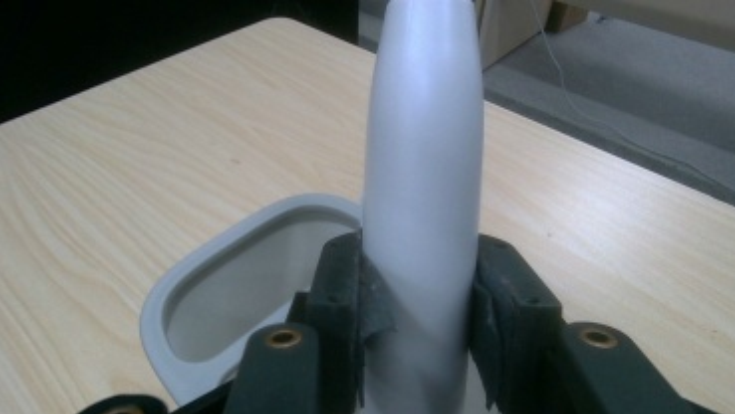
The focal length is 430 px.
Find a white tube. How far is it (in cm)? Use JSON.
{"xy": [425, 108], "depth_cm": 8.2}
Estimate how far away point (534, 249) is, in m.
0.28
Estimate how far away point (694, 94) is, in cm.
160.6
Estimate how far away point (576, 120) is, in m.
1.49
